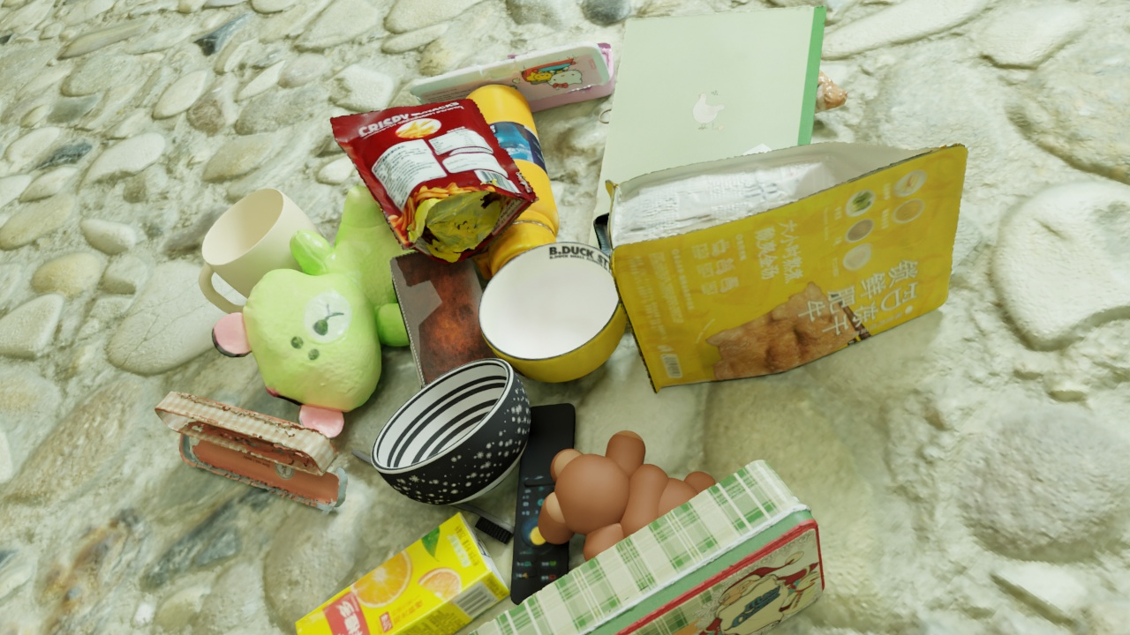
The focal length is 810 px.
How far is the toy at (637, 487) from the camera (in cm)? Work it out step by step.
Edge pixels: (537, 530), (715, 480)
True span ~ 12.3 cm
Apparent span = sqrt((715 - 537)**2 + (530 - 480)**2) = 185 px
Distance from the camera = focal length * true span / apparent span = 810 * 12.3 / 185 = 53.9 cm
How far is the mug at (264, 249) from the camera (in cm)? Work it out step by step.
Edge pixels: (200, 289), (304, 213)
True span ~ 12.4 cm
Apparent span = sqrt((304 - 200)**2 + (289 - 213)**2) = 129 px
Distance from the camera = focal length * true span / apparent span = 810 * 12.4 / 129 = 77.9 cm
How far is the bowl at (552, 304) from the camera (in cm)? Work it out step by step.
Edge pixels: (478, 316), (626, 316)
True span ~ 11.8 cm
Apparent span = 626 - 478 = 148 px
Distance from the camera = focal length * true span / apparent span = 810 * 11.8 / 148 = 64.6 cm
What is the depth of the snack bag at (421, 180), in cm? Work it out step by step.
Edge pixels: (376, 110), (471, 256)
True span ~ 15.3 cm
Apparent span = sqrt((471 - 376)**2 + (256 - 110)**2) = 174 px
Distance from the camera = focal length * true span / apparent span = 810 * 15.3 / 174 = 71.2 cm
